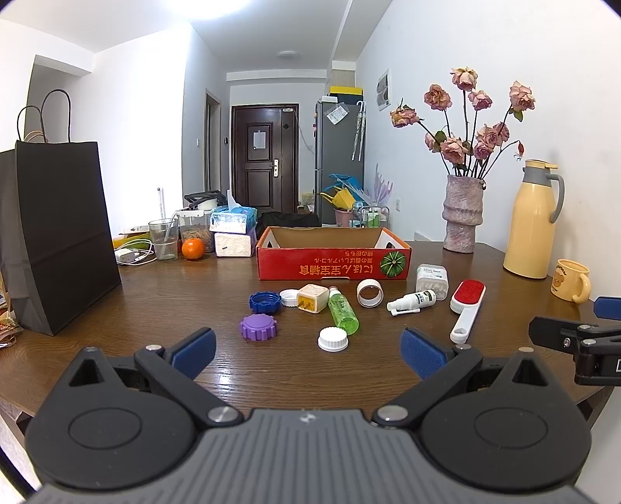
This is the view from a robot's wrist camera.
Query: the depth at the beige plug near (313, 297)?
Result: 46.0 centimetres from the camera.
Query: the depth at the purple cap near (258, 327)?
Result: 39.5 centimetres from the camera.
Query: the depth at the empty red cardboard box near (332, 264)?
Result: 59.4 centimetres from the camera.
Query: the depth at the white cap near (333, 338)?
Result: 37.1 centimetres from the camera.
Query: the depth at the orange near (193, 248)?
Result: 71.5 centimetres from the camera.
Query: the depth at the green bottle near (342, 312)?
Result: 41.4 centimetres from the camera.
